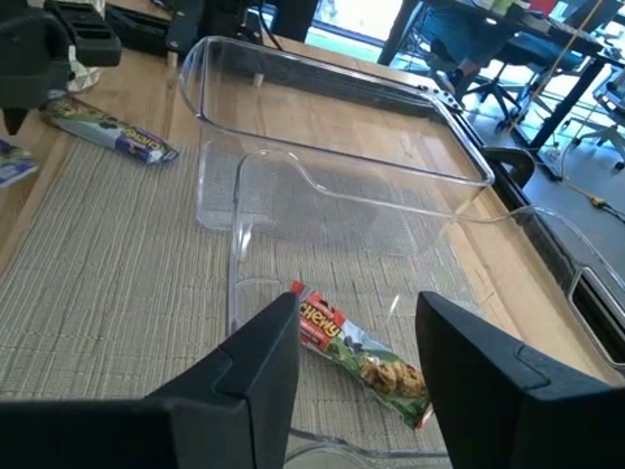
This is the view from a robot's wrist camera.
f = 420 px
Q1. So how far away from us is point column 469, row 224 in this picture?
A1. 474 millimetres

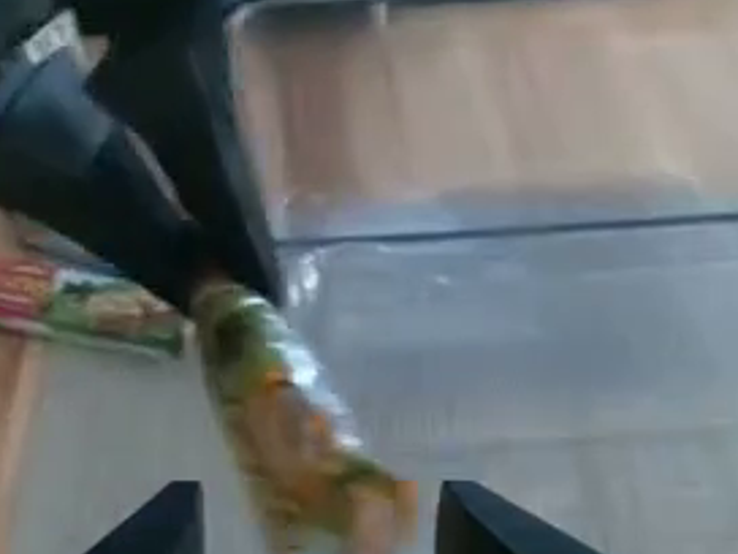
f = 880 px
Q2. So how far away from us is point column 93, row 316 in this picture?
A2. 395 millimetres

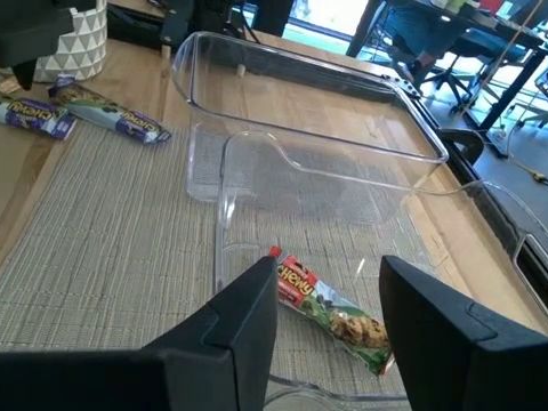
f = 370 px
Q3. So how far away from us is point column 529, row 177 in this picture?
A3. 2734 millimetres

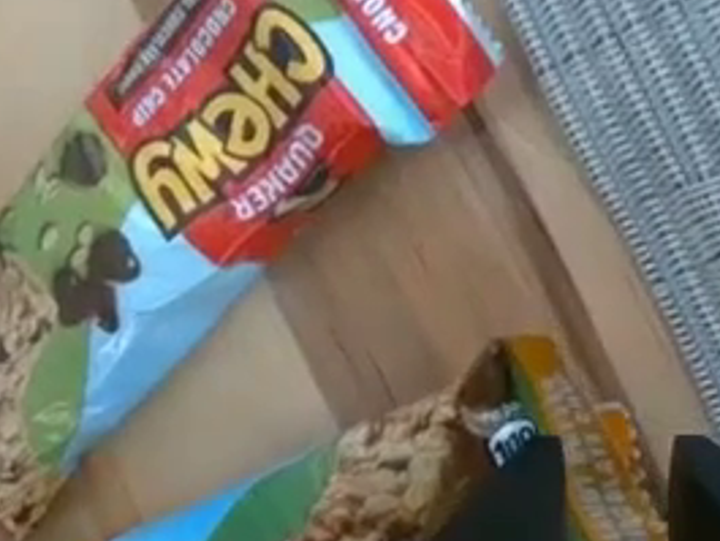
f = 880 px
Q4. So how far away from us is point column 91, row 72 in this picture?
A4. 147 millimetres

